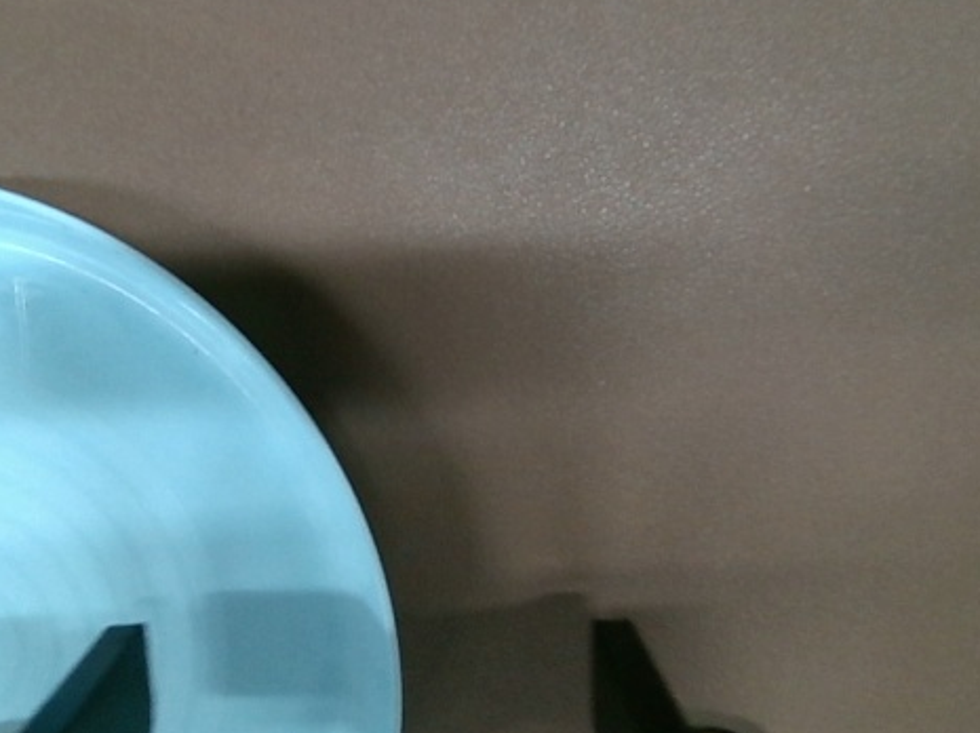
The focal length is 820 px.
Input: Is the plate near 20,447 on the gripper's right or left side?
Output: left
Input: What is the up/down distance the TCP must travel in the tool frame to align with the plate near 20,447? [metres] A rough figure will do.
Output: up by 0.04 m
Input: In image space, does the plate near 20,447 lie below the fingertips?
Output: no
